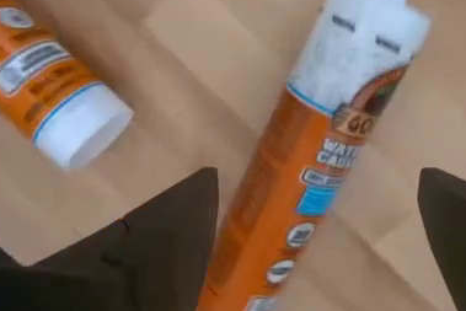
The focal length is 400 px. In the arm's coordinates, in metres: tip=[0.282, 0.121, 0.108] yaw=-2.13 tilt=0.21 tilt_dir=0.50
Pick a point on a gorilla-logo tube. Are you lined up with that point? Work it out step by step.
Gorilla-logo tube: pixel (323, 156)
Where the gripper would land: (337, 117)
Offset right in the picture ≈ -0.005 m
Offset up in the picture ≈ -0.020 m
Picture right, in the arm's axes = (cos(yaw), sin(yaw)) = (cos(-2.13), sin(-2.13)) = (-0.531, -0.848)
Picture up, in the arm's axes = (-sin(yaw), cos(yaw)) = (0.848, -0.531)
Move = offset right × picture right + offset up × picture up = -0.005 × (-0.531, -0.848) + (-0.020) × (0.848, -0.531) = (-0.014, 0.015) m
Target = tip + move = (0.282, 0.121) + (-0.014, 0.015) = (0.268, 0.136) m
Distance to move = √((-0.014)² + 0.015²) = 0.021 m
Lined up (within 0.02 m)? 0.021 ≥ 0.02, so no
